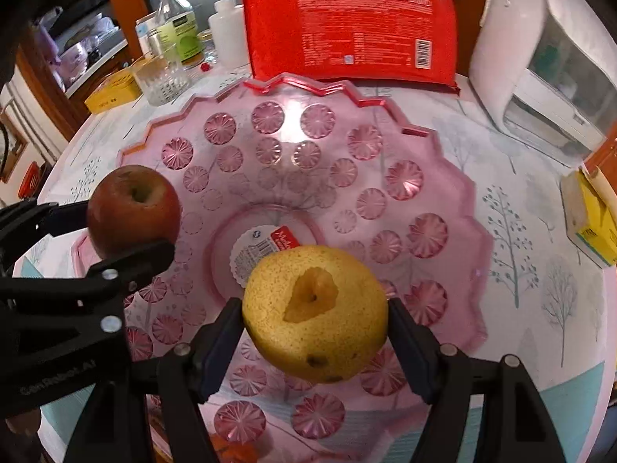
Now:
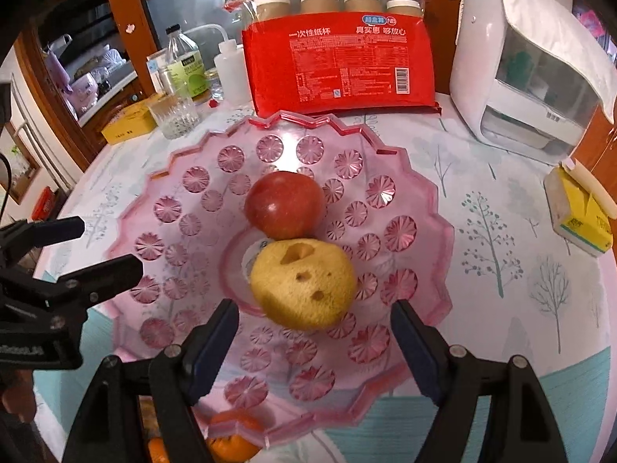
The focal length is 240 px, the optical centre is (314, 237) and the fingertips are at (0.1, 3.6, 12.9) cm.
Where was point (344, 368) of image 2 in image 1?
[356, 400]
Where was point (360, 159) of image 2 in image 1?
[379, 138]
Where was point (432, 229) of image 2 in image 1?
[466, 235]
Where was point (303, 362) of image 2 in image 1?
[305, 388]
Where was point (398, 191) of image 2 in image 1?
[426, 182]
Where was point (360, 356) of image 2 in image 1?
[376, 387]
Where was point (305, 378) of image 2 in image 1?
[309, 409]
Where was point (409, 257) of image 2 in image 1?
[436, 267]
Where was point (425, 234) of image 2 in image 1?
[457, 240]
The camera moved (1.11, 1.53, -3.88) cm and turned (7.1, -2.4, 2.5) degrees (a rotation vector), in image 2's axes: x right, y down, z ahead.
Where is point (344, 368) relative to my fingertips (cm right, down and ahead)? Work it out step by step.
Match in image 1: (356, 400)
Lens distortion: too large to triangulate
Depth by eye ≈ 12.4 cm
Right of the camera ≈ 1.7 cm
Down from the camera ≈ 7.6 cm
Offset = (right, down, depth) − fingertips = (1.7, 7.6, 12.4) − (0.1, 3.6, 12.9) = (1.6, 4.0, -0.5) cm
Would the fingertips close on that exact spot? no
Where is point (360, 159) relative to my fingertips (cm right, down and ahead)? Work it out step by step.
Match in image 1: (379, 138)
Lens distortion: too large to triangulate
Depth by eye ≈ 21.1 cm
Right of the camera ≈ 4.2 cm
Down from the camera ≈ -7.2 cm
Offset = (right, down, depth) − fingertips = (4.2, -7.2, 21.1) − (0.1, 3.6, 12.9) = (4.1, -10.8, 8.2) cm
Would the fingertips close on that exact spot? no
